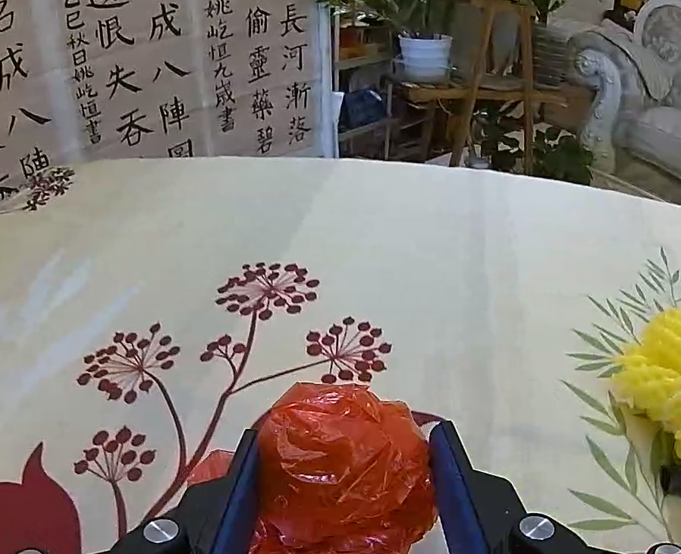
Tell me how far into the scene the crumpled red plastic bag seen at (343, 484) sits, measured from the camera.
0.096 metres
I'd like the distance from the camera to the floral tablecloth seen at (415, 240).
0.299 metres
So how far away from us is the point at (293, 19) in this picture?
0.954 metres
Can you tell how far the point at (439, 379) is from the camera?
0.204 metres
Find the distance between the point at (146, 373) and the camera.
0.207 metres
